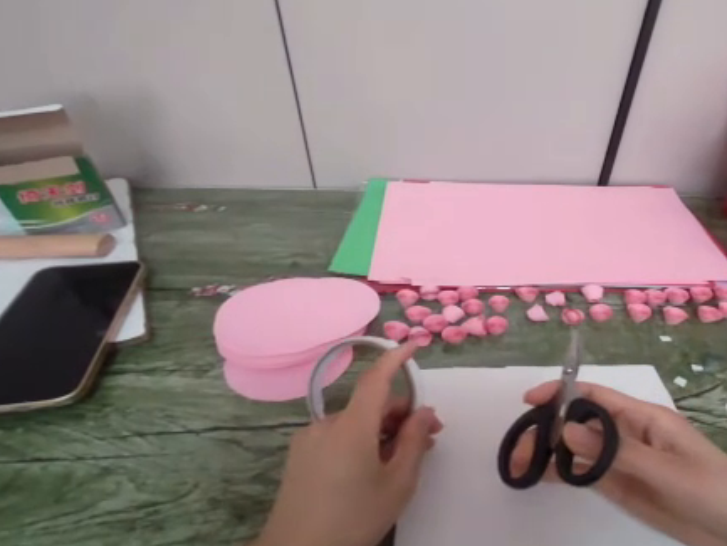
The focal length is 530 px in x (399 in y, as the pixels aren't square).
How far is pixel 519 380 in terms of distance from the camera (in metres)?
0.372

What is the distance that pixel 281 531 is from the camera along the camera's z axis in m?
0.268

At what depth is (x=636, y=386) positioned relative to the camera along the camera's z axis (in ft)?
1.174

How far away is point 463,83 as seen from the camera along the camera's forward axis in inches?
19.97

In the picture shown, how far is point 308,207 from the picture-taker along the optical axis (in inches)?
23.97

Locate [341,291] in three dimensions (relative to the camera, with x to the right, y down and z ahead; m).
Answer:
(-0.013, 0.018, 0.448)

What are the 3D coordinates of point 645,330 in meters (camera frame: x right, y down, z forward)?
(0.231, 0.065, 0.407)

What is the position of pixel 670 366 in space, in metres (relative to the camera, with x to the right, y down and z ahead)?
(0.232, 0.096, 0.375)

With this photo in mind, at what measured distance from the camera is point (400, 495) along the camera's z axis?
10.78 inches

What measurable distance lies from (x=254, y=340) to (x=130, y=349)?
0.095 metres

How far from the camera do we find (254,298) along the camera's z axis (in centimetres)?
45.5

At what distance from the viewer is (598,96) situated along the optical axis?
500mm

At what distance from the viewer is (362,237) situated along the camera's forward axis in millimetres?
532
